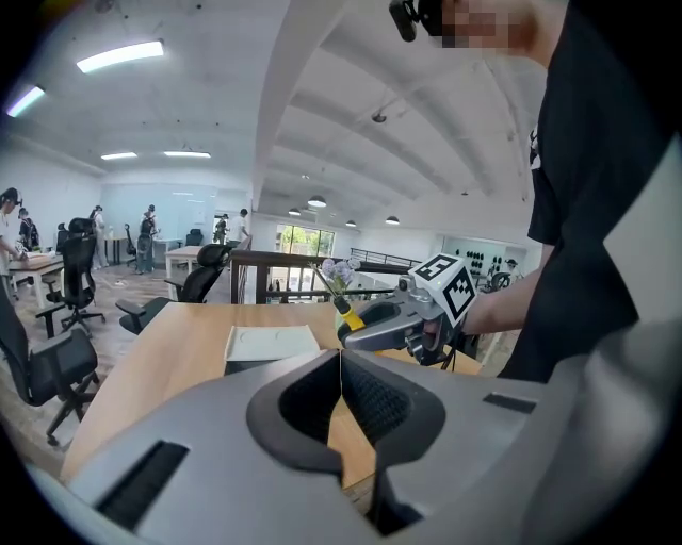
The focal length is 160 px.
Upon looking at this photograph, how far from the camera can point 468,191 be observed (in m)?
4.161

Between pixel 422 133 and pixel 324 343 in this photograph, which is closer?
pixel 324 343

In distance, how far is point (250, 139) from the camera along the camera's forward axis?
2.859m

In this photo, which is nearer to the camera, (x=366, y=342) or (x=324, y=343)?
(x=366, y=342)

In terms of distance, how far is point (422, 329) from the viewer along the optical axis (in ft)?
0.641

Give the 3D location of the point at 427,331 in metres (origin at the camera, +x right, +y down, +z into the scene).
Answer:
(0.120, 0.082, 0.198)

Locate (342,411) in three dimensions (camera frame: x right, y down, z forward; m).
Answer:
(0.004, 0.327, 0.307)

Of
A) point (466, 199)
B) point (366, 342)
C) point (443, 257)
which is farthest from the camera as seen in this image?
point (466, 199)

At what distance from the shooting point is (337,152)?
3658 millimetres

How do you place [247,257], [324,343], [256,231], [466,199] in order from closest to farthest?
[324,343], [247,257], [466,199], [256,231]

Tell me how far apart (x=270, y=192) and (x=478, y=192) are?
7.512m

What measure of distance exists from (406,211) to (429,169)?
207.9 centimetres

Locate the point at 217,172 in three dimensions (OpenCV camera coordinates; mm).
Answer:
(-3492, -2834, 3474)

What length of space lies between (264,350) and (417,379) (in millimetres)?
424

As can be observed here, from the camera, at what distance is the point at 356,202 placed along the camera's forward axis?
20.281 ft

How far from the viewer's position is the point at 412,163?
356.1 centimetres

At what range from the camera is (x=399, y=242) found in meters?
5.936

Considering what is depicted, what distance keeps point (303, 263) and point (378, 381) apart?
0.882 metres

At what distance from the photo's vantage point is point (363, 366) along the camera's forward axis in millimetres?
83

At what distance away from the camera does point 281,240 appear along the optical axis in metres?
5.834

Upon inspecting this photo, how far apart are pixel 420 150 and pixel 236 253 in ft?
14.372

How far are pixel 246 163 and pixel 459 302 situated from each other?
5278 mm

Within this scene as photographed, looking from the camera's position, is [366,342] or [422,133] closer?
[366,342]
